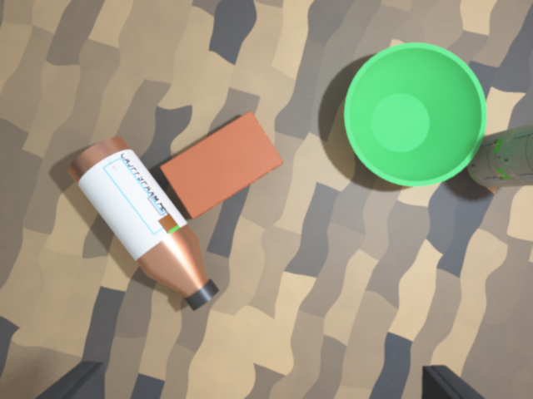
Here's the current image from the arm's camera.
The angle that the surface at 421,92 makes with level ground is 44°.
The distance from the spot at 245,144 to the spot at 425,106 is 19 centimetres.
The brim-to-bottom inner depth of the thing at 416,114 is 4 centimetres.
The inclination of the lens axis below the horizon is 88°.
